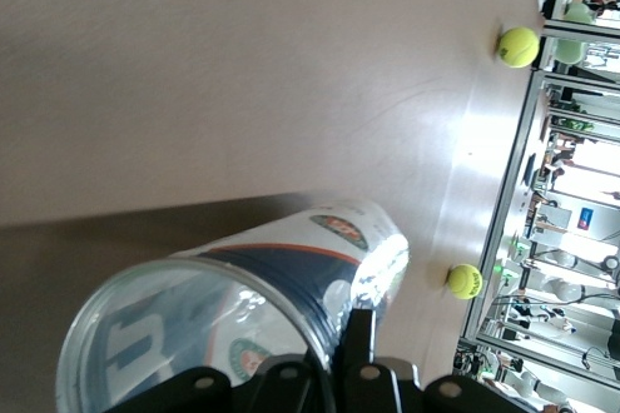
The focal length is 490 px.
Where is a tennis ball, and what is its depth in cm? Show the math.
Location: (517, 46)
Edge pixels: (497, 47), (537, 47)
Apparent span = 537 - 497 = 40 px
Physical span ≈ 6.6 cm
Depth = focal length · physical span / apparent span = 490 · 6.6 / 40 = 80.8 cm
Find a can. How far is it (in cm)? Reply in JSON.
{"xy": [273, 289], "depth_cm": 13.1}
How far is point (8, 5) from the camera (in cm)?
12.9
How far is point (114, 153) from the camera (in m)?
0.172
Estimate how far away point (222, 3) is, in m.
0.203
